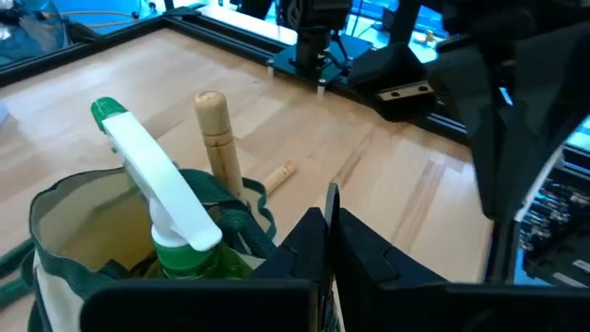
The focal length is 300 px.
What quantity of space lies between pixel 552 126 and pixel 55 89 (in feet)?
2.038

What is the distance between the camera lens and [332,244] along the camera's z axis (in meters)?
0.091

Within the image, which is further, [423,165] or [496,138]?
[423,165]

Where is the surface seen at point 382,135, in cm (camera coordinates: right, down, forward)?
(12.8, -5.1, 45.3)

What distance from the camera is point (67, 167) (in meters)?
0.367

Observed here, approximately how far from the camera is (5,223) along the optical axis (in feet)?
1.013

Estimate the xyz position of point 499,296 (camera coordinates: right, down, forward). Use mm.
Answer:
(24, 15, 35)

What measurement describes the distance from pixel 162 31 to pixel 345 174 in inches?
21.26

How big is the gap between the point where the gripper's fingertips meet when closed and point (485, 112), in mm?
99

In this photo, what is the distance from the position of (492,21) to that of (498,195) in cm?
8.9

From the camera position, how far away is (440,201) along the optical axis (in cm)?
37.1

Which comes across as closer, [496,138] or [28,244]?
[496,138]

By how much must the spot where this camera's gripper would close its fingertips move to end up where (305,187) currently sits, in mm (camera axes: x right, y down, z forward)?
(0, 4, 262)

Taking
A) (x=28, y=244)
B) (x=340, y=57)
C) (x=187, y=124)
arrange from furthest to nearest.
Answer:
(x=340, y=57), (x=187, y=124), (x=28, y=244)

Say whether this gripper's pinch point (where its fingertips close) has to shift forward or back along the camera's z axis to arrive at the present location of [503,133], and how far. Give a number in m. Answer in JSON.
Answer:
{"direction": "forward", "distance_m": 0.032}

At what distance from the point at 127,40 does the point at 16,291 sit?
0.523 meters

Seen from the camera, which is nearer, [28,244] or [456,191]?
[28,244]

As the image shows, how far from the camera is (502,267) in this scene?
0.311 meters

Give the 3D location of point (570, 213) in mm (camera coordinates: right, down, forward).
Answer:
(389, 64, 422)

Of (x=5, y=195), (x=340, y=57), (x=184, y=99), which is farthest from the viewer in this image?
(x=340, y=57)

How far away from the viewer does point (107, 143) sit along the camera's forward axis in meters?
0.402

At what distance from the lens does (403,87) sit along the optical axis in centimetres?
20.3

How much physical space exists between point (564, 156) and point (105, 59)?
76.9 centimetres

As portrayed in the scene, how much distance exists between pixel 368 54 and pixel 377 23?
3112mm

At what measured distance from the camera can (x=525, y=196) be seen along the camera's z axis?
138mm

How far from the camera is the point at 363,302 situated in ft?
0.217

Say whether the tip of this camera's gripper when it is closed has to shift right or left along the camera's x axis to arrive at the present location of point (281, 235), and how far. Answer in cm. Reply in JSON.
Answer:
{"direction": "left", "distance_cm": 2.7}
